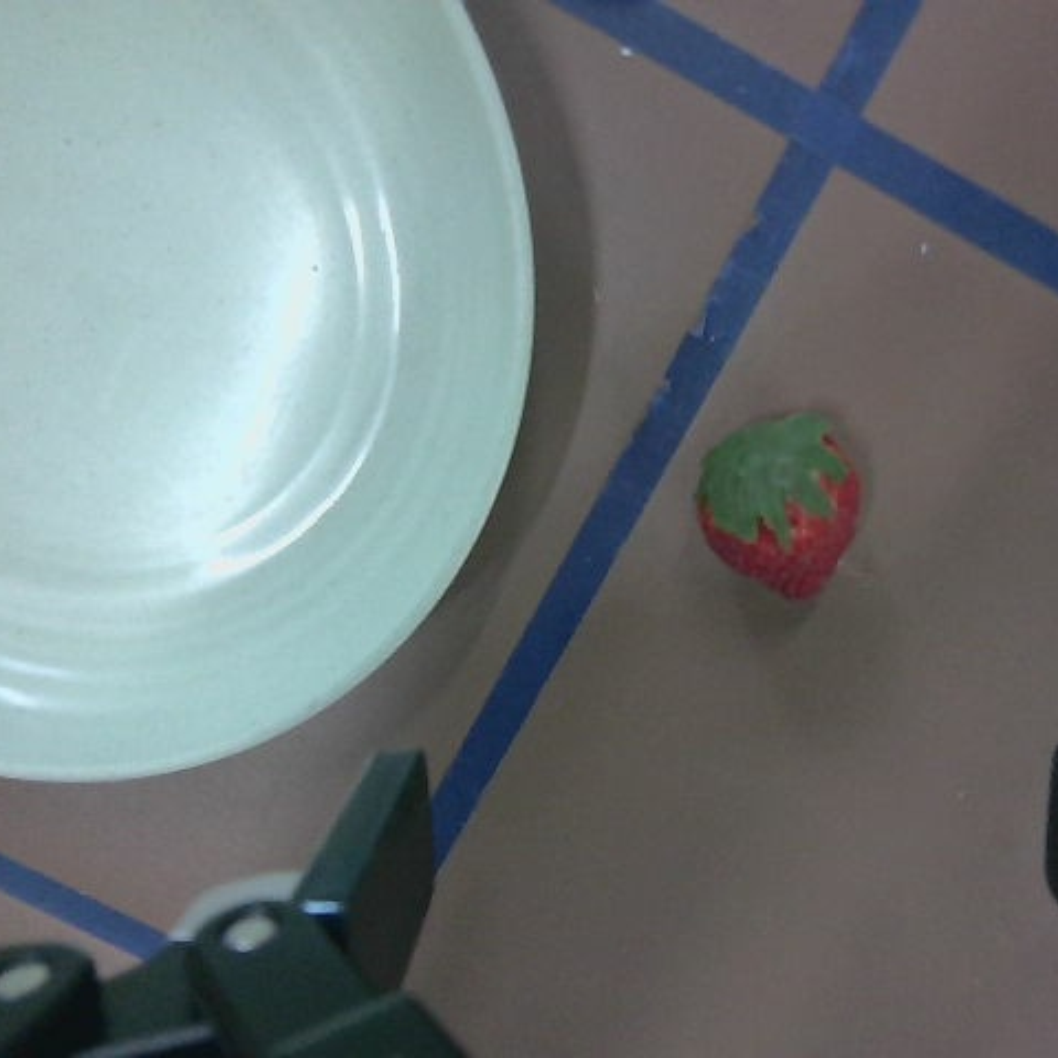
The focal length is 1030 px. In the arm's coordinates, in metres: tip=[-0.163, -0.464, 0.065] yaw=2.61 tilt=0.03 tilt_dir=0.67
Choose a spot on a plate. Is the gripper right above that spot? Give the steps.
Plate: at (234, 263)
Where the gripper would land: (724, 635)
Gap right in the picture ≈ -0.096 m
Gap up in the picture ≈ 0.079 m
Picture right, in the arm's axes = (cos(yaw), sin(yaw)) = (cos(2.61), sin(2.61)) = (-0.862, 0.507)
Picture up, in the arm's axes = (-sin(yaw), cos(yaw)) = (-0.507, -0.862)
Move = gap right × picture right + gap up × picture up = -0.096 × (-0.862, 0.507) + 0.079 × (-0.507, -0.862) = (0.043, -0.117) m
Target = tip + move = (-0.163, -0.464) + (0.043, -0.117) = (-0.120, -0.581) m
Length of the move = √(0.043² + (-0.117)²) = 0.125 m
Lined up (within 0.02 m)? 0.125 ≥ 0.02, so no
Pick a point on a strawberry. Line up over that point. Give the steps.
Strawberry: at (779, 490)
Where the gripper would land: (724, 635)
Gap right in the picture ≈ 0.009 m
Gap up in the picture ≈ 0.038 m
Picture right, in the arm's axes = (cos(yaw), sin(yaw)) = (cos(2.61), sin(2.61)) = (-0.862, 0.507)
Picture up, in the arm's axes = (-sin(yaw), cos(yaw)) = (-0.507, -0.862)
Move = gap right × picture right + gap up × picture up = 0.009 × (-0.862, 0.507) + 0.038 × (-0.507, -0.862) = (-0.027, -0.028) m
Target = tip + move = (-0.163, -0.464) + (-0.027, -0.028) = (-0.190, -0.492) m
Length of the move = √((-0.027)² + (-0.028)²) = 0.039 m
Lined up already (within 0.02 m)? 0.039 ≥ 0.02, so no
